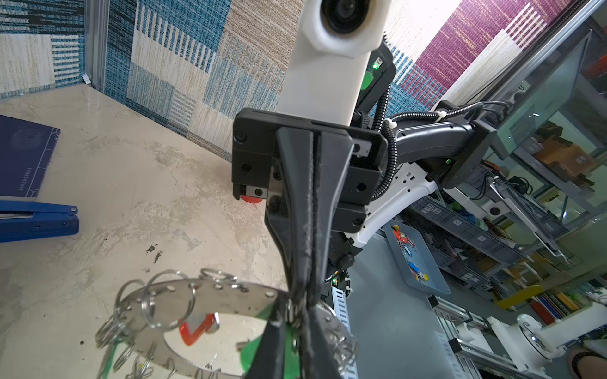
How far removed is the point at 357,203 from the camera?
0.157 metres

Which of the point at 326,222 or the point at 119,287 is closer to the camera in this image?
the point at 326,222

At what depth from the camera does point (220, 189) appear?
0.583 meters

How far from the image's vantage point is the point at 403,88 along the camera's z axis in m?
0.609

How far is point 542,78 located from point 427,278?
63.3 cm

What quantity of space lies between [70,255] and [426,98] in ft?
2.802

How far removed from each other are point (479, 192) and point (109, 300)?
924 millimetres

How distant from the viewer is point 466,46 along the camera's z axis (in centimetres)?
54.7

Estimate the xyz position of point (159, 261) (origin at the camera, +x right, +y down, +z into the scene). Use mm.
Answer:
(-233, 131, 377)

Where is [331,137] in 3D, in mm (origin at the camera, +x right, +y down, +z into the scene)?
(23, -25, 123)

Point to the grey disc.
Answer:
(203, 295)

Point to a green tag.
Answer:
(252, 349)

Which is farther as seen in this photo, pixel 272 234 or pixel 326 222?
pixel 272 234

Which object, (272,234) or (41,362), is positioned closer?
(272,234)

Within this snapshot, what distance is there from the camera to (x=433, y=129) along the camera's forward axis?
0.312 metres

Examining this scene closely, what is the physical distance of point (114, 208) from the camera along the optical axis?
1.319 ft

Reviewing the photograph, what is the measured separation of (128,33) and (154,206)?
18.78 inches

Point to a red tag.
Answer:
(200,329)

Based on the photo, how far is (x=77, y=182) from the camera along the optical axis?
1.313 feet

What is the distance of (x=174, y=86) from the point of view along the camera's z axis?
650mm
